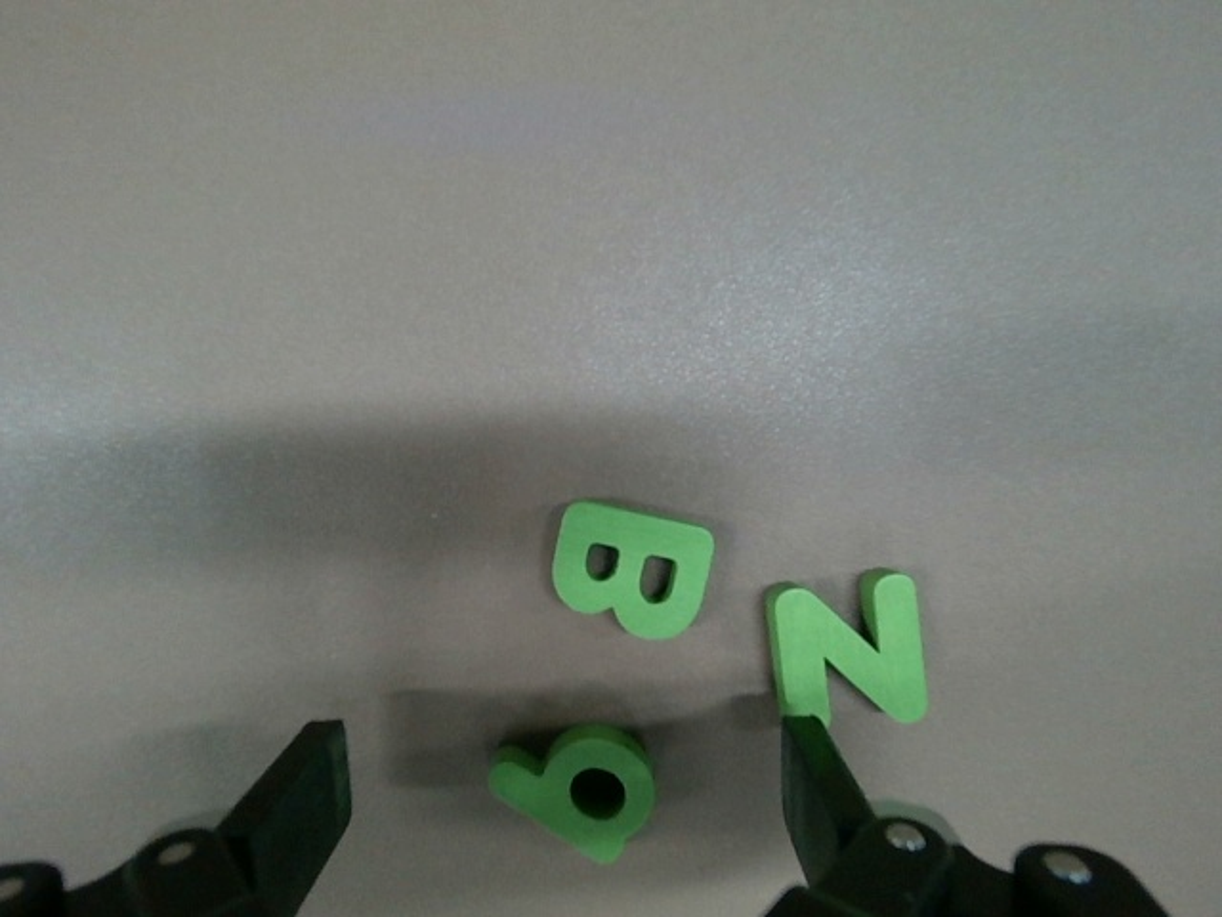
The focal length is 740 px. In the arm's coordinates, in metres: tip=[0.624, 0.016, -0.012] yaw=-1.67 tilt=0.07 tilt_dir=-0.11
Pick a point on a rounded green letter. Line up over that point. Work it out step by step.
Rounded green letter: at (577, 788)
Going straight down, the gripper lands at: (566, 730)
Gap right in the picture ≈ 0.002 m
Gap up in the picture ≈ -0.010 m
Picture right, in the arm's axes = (cos(yaw), sin(yaw)) = (cos(-1.67), sin(-1.67)) = (-0.099, -0.995)
Picture up, in the arm's axes = (-sin(yaw), cos(yaw)) = (0.995, -0.099)
Move = gap right * picture right + gap up * picture up = 0.002 * (-0.099, -0.995) + (-0.010) * (0.995, -0.099) = (-0.010, -0.001) m
Target = tip + move = (0.624, 0.016) + (-0.010, -0.001) = (0.614, 0.015) m
Length of the move = sqrt((-0.010)^2 + (-0.001)^2) = 0.010 m
Lined up before the move (within 0.02 m)? 0.010 < 0.02, so yes
